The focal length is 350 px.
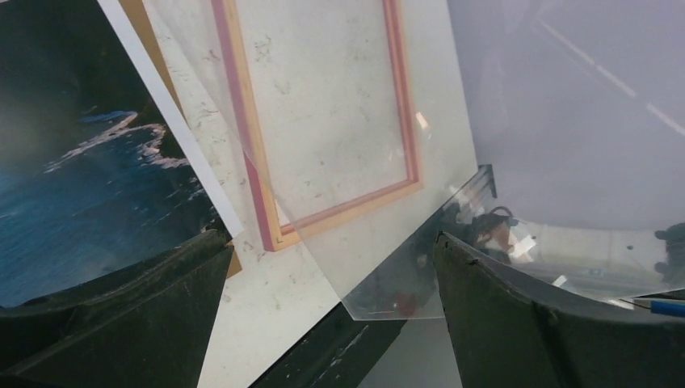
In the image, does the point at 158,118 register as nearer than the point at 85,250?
No

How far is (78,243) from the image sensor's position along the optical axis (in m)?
0.28

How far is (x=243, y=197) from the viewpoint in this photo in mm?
392

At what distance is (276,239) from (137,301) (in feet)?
1.04

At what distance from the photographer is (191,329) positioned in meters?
0.11

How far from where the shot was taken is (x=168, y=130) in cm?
33.0

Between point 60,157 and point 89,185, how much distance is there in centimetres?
2.9

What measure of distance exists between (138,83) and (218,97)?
7.4 centimetres

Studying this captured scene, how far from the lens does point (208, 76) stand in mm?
354

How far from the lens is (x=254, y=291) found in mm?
402

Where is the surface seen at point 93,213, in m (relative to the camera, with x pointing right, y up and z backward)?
(-0.205, -0.013, -0.287)

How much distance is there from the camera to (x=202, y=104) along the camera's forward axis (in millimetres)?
359

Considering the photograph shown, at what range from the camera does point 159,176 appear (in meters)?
0.33

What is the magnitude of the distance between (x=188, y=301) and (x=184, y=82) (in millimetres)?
297

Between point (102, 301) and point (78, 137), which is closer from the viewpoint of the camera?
point (102, 301)

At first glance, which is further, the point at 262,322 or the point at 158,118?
the point at 262,322

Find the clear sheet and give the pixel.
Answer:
(388,267)

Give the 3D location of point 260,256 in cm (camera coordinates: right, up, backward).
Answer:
(-9.4, -6.8, -40.9)
